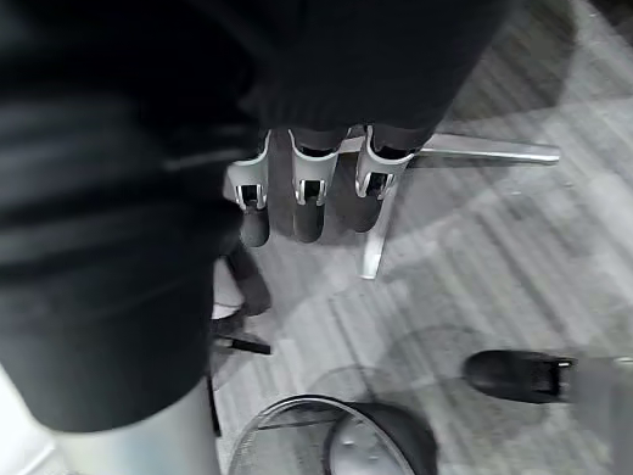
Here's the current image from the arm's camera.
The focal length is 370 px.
<question>Measured from the camera, is point [255, 59] farther than point [415, 236]? Format: JSON</question>
<answer>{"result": false}</answer>
<question>Estimate depth: point [95, 434]. (Unit: cm) Format: JSON</question>
<answer>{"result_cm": 5.1}</answer>
<question>Depth estimate for point [475, 211], please. (Unit: cm) Format: JSON</question>
<answer>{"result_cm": 62.3}</answer>
<question>Point [519, 34] is how far from the camera, in cm? Format: JSON</question>
<answer>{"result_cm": 66.6}</answer>
<question>Find the distance between point [595, 305] and the camera. (Unit: cm) Format: JSON</question>
<answer>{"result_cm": 52.5}</answer>
<question>What's the distance from my viewpoint to point [390, 397], in cm? Format: JSON</question>
<answer>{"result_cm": 59.3}</answer>
